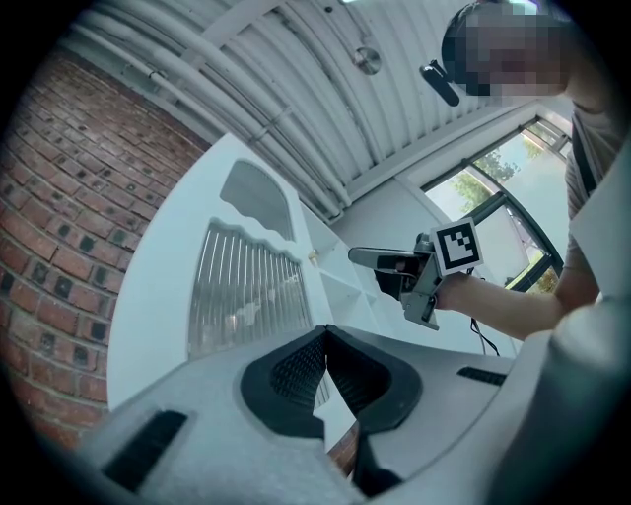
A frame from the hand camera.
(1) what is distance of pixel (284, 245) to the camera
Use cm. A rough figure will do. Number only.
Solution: 28
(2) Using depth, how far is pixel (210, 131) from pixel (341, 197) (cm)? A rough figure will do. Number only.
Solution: 119
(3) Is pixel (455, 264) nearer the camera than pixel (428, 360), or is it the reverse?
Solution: pixel (428, 360)
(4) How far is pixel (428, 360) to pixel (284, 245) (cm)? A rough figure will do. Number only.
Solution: 26
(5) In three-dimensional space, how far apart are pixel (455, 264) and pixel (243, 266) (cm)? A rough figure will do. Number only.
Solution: 27
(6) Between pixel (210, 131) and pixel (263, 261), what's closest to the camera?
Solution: pixel (263, 261)
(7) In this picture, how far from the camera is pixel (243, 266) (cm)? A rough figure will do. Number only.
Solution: 18
